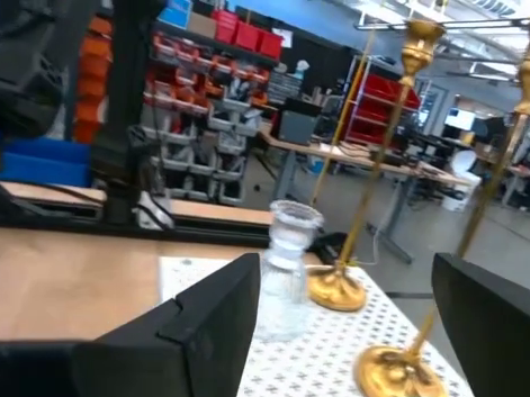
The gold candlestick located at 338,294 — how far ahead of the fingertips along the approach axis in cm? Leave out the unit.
18.6

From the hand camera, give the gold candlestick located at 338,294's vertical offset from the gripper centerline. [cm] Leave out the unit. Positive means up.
-13.8

